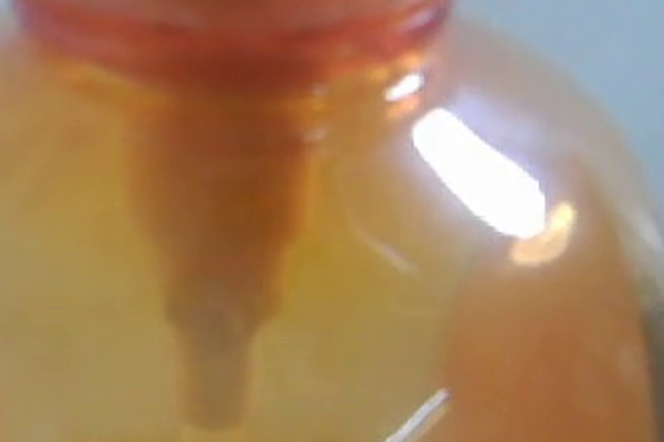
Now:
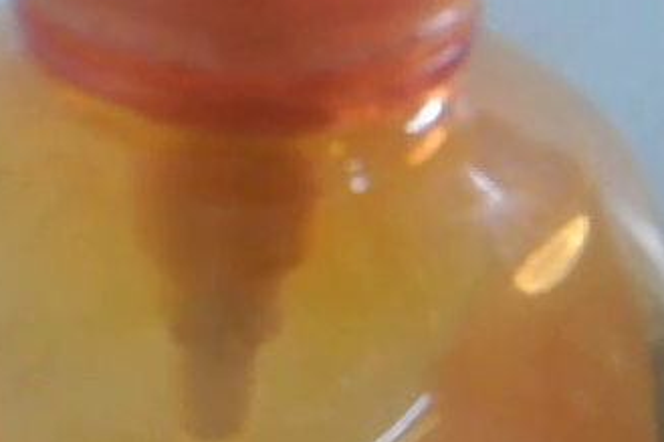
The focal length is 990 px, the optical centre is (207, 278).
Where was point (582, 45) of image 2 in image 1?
[587, 48]
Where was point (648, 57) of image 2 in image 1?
[650, 62]
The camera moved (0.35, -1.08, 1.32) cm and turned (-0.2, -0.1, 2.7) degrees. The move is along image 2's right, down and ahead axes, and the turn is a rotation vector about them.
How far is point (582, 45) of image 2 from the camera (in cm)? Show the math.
Match in image 1: (587, 48)
Lens distortion: small
With the camera's turn undone = (587, 48) rotated by (0.2, 0.1, -2.7) degrees = (578, 26)
Shift in y = 26 - 45 = -19 px
Pixels from centre = 26 - 278 = -252 px
Depth = (focal length * move down - pixels from centre * move ahead) / shift = (990 * (-1.08) - (-252) * 1.32) / (-19) = (-1069.2 - (-332.64)) / (-19) = -736.56 / (-19) = 38.8 cm
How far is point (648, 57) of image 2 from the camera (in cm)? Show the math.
Match in image 1: (650, 62)
Lens distortion: small
With the camera's turn undone = (650, 62) rotated by (0.2, 0.1, -2.7) degrees = (642, 37)
Shift in y = 37 - 57 = -20 px
Pixels from centre = 37 - 278 = -241 px
Depth = (focal length * move down - pixels from centre * move ahead) / shift = (990 * (-1.08) - (-241) * 1.32) / (-20) = (-1069.2 - (-318.12)) / (-20) = -751.08 / (-20) = 37.6 cm
